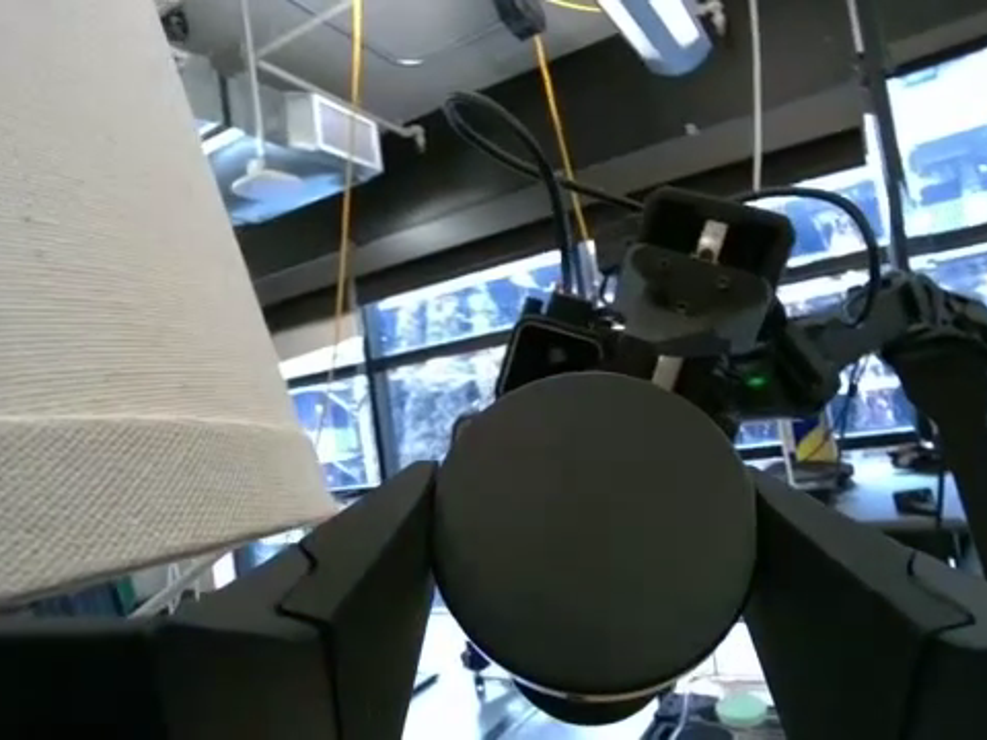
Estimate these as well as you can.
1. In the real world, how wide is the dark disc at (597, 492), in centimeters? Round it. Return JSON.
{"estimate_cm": 4}
